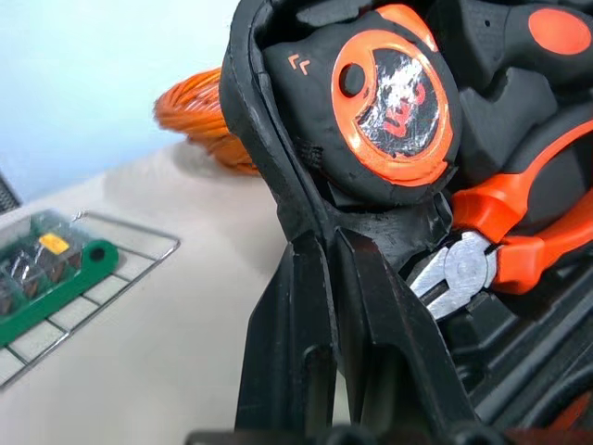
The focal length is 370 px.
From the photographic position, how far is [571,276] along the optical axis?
127mm

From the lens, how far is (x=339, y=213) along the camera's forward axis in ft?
0.353

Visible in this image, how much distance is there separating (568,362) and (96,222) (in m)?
0.342

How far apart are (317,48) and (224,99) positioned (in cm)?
2.8

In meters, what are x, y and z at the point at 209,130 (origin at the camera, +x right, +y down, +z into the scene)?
(-0.064, -0.070, 0.270)

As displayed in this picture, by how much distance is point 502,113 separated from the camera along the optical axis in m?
0.123

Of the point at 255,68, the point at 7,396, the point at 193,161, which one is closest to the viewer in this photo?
the point at 255,68

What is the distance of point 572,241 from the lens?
0.410 ft

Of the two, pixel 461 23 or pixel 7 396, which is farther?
pixel 7 396

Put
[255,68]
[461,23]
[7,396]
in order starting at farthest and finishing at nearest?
[7,396] → [461,23] → [255,68]

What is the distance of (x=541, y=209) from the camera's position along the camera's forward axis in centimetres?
12.9

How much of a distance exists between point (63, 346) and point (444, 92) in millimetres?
232

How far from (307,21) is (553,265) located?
0.379ft

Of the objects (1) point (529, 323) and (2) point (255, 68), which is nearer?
(2) point (255, 68)

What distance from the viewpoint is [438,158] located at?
112 millimetres

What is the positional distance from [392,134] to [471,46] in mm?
42

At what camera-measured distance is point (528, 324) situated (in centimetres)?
12.2

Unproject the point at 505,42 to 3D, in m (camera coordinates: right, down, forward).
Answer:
(0.069, -0.061, 0.119)

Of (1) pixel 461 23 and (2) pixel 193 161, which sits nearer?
(1) pixel 461 23

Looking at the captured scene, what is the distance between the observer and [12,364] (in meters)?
0.202

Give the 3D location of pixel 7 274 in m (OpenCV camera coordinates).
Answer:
(-0.193, 0.033, 0.241)

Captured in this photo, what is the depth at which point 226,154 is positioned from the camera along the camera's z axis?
31.0cm

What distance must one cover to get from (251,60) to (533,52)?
3.83 inches
